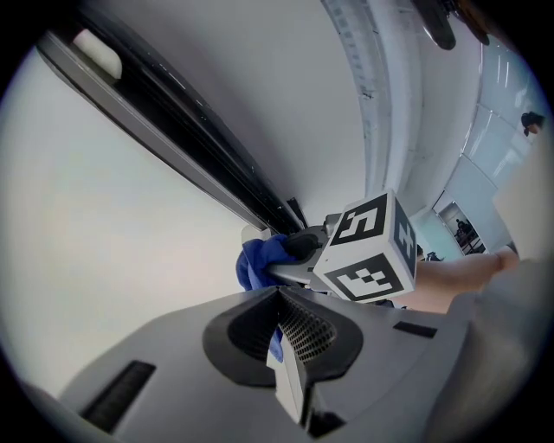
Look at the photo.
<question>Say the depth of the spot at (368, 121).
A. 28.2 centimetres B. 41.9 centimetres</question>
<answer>B. 41.9 centimetres</answer>
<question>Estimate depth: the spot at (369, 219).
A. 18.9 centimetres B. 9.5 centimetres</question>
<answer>B. 9.5 centimetres</answer>
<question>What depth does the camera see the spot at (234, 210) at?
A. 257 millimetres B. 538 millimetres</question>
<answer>A. 257 millimetres</answer>
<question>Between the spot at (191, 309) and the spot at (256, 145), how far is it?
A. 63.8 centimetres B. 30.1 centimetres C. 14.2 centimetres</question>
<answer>B. 30.1 centimetres</answer>
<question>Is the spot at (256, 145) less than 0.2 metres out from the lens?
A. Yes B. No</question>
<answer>B. No</answer>
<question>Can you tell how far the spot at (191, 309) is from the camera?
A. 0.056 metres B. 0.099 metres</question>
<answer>A. 0.056 metres</answer>
